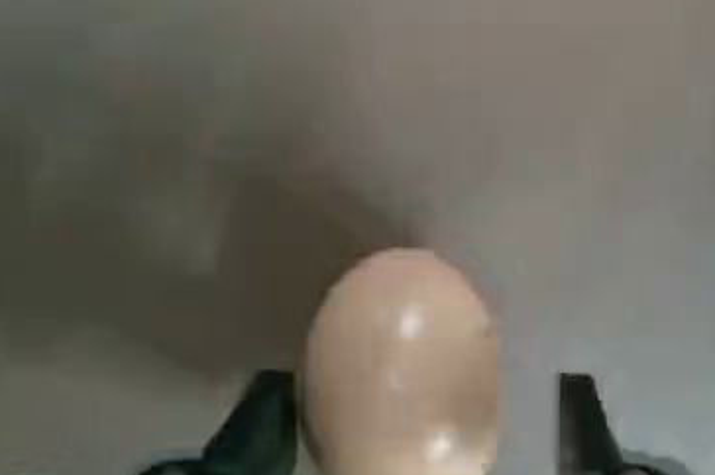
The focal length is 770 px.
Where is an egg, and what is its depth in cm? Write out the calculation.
Location: (401, 356)
Edge pixels: (301, 392), (497, 392)
Apparent span = 497 - 301 = 196 px
Real span ≈ 3.7 cm
Distance from the camera = focal length × real span / apparent span = 770 × 3.7 / 196 = 14.5 cm
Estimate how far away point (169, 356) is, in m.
0.158
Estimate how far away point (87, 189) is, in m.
0.149
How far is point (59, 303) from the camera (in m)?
0.149
